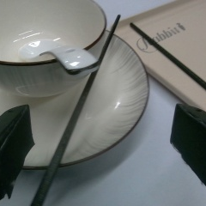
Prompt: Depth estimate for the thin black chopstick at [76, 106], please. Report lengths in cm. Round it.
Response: 17 cm

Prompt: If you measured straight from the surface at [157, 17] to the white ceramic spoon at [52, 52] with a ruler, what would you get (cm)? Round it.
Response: 25 cm

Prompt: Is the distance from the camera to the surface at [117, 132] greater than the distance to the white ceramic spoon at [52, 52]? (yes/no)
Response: yes

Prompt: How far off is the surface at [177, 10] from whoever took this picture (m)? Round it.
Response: 0.33 m

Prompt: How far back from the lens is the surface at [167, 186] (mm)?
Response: 151 mm

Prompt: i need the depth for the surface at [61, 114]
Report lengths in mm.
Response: 170 mm

